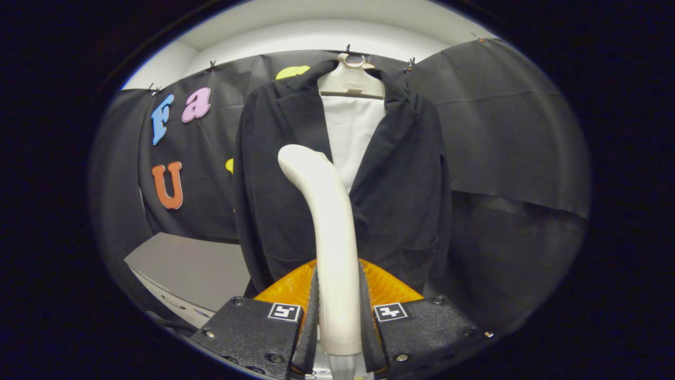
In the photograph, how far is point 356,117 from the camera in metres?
0.263

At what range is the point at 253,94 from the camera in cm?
24.5

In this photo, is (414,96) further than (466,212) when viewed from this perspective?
No

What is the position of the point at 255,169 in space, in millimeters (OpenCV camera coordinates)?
(-139, -43, 244)

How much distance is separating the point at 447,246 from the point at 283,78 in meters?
0.554

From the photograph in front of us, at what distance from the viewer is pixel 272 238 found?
0.252 metres

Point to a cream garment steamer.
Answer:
(329, 227)

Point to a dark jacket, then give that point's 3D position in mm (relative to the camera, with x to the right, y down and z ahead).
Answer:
[401,190], at (104, -6, 288)

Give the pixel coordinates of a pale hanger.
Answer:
[352,79]

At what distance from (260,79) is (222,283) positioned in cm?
93.9

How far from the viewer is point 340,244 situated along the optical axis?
0.108 metres

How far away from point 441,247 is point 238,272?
1.666ft

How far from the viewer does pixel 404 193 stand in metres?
0.290

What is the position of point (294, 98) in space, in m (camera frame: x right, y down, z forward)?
(-0.080, -0.179, 0.233)

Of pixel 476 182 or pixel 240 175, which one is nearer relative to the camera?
pixel 240 175

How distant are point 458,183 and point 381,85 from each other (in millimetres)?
459

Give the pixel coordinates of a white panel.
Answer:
(350, 134)

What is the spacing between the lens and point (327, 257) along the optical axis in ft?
0.345

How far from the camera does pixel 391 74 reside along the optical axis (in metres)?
0.724

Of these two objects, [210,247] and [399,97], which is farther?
[210,247]

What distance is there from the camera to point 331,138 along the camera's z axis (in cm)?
26.2
